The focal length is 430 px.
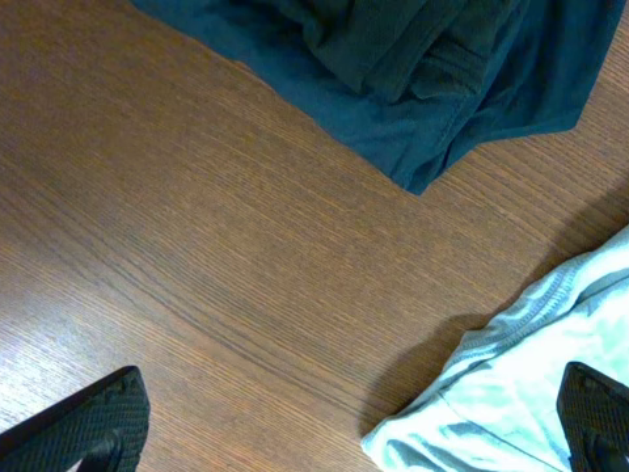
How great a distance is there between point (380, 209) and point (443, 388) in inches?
4.71

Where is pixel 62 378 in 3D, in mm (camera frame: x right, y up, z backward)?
(-172, -98, -309)

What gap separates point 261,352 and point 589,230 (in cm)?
22.6

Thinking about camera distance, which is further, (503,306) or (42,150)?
(42,150)

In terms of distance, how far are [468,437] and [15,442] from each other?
0.850ft

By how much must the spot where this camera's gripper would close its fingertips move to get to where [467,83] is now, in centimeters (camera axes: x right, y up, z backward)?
(6.8, 11.1, -11.3)

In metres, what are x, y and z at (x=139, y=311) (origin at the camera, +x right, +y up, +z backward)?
(-0.116, -0.050, -0.297)

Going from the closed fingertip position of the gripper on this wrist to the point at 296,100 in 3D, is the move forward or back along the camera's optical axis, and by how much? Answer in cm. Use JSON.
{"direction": "forward", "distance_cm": 13.4}

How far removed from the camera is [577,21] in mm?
223

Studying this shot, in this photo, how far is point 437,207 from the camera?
0.865 ft

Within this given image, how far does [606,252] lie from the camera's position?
0.239 meters

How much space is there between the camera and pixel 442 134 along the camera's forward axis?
0.224 m

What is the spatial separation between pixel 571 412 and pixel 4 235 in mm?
342

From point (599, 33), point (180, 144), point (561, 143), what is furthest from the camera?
point (180, 144)

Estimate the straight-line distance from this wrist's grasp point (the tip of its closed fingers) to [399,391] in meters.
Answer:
0.202

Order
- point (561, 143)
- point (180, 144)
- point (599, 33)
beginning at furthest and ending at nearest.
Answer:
point (180, 144), point (561, 143), point (599, 33)

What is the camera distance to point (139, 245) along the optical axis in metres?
0.292

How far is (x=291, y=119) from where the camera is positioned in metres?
0.271

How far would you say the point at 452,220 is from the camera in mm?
263

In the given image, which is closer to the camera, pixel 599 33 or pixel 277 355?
pixel 599 33

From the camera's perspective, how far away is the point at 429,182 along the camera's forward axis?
0.800 feet

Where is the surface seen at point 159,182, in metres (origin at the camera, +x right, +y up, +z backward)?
(-0.099, 0.034, -0.286)

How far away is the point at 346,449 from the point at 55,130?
0.285m

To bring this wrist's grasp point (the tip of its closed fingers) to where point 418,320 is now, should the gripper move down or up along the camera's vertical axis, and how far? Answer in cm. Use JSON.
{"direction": "down", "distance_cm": 2.1}

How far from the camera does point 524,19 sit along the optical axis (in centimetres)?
22.9

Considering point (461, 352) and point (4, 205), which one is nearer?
point (461, 352)

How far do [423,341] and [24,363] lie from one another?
274 millimetres
